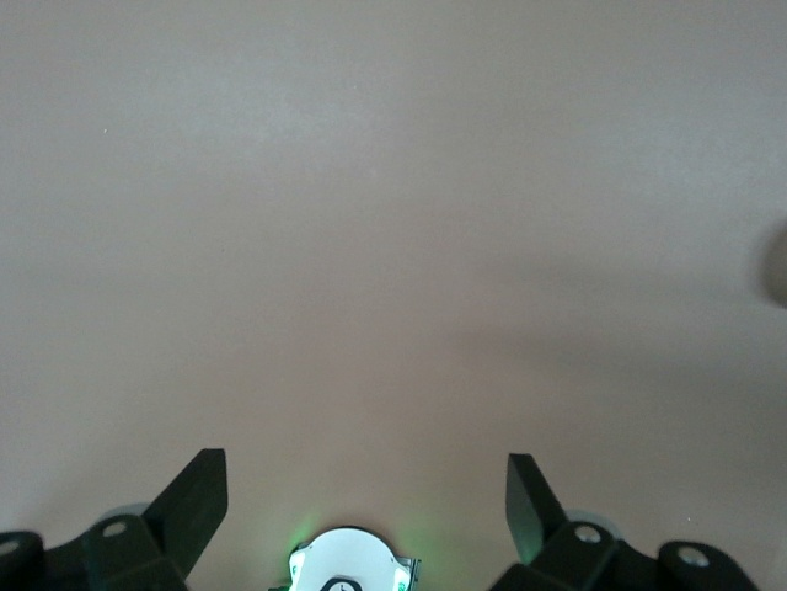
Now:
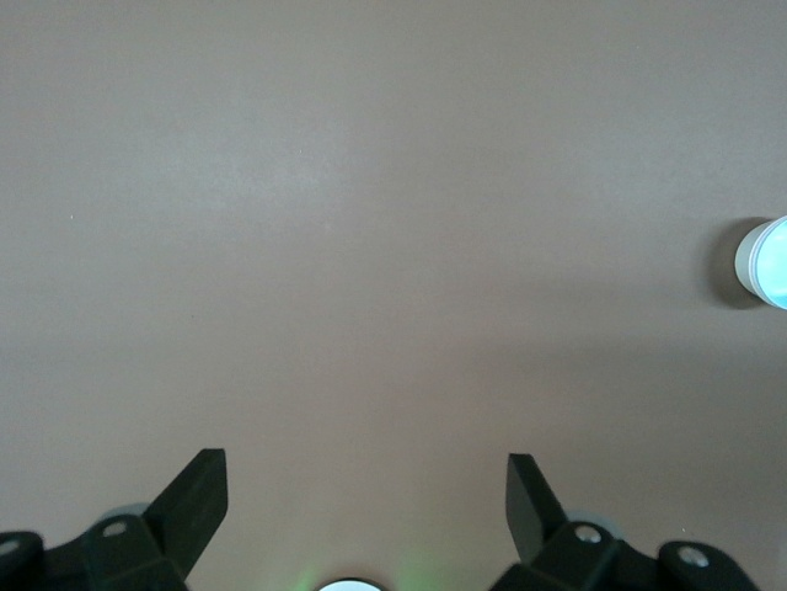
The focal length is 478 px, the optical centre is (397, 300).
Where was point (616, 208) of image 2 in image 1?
[679, 188]
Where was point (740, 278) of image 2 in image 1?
out of view
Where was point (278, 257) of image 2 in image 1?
[318, 198]
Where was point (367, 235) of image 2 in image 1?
[413, 186]
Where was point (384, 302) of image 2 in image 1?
[422, 257]
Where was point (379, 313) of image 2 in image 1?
[416, 268]
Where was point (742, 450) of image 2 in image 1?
[763, 450]
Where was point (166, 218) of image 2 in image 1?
[205, 143]
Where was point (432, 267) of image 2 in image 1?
[477, 227]
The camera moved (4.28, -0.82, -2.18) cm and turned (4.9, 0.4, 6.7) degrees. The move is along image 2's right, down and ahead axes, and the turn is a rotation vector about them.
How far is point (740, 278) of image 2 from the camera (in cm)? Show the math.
Same point in image 1: out of view, so can't triangulate
Estimated depth ~ 59.9 cm
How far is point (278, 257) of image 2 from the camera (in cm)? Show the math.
Same point in image 1: (318, 198)
Lens distortion: small
Without the rotation = (318, 198) rotated by (-4.9, -0.4, -6.7) degrees = (307, 250)
Parallax in x = 307 - 278 = 29 px
Pixels from centre = 307 - 397 = -90 px
Depth = (focal length * move right - pixels from centre * move ahead) / parallax = (478 * 4.28 - (-90) * (-2.18)) / 29 = (2045.84 - 196.2) / 29 = 1849.64 / 29 = 63.8 cm
